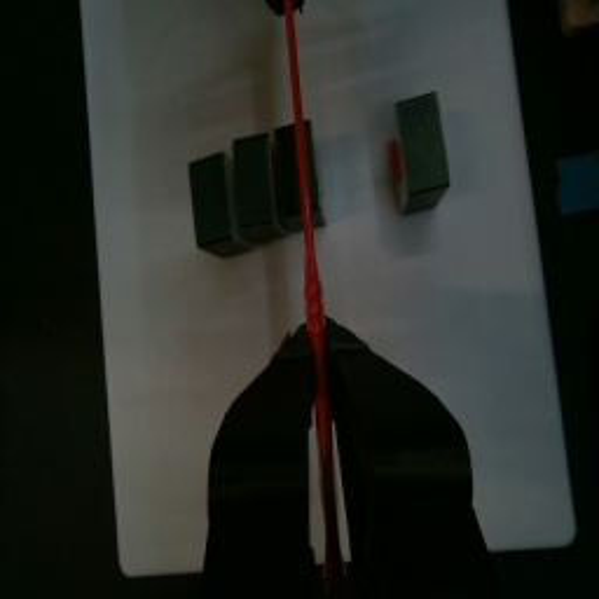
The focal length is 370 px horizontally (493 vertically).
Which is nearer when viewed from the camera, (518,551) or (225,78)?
(518,551)

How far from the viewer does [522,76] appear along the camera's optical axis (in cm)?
21.6

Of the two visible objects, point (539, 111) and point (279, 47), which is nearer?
point (539, 111)

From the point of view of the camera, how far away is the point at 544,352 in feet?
0.678

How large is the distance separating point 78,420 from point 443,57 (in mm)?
305

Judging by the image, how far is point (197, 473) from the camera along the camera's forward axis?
0.240m

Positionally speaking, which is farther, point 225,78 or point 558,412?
point 225,78

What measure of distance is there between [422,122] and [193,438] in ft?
0.651

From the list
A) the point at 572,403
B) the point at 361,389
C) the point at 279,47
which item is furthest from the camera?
the point at 279,47

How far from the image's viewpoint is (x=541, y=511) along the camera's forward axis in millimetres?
203

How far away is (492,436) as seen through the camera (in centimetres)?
20.9

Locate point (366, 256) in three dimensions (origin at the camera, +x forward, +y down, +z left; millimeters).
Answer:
(227, -20, -40)

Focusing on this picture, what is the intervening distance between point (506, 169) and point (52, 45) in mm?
330

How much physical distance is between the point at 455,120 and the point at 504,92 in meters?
0.030

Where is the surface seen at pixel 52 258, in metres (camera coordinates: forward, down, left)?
(0.269, -0.023, 0.185)

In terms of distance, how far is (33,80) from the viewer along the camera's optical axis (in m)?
0.279

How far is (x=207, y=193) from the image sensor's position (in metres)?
0.208

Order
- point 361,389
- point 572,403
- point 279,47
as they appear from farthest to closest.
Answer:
point 279,47
point 572,403
point 361,389

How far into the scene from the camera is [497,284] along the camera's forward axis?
0.213m

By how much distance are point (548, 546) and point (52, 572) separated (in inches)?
12.66

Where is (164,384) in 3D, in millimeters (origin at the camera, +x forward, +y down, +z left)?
(248, 43, 93)

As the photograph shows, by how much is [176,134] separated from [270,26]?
3.32 inches

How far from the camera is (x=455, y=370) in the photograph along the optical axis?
21.5 cm
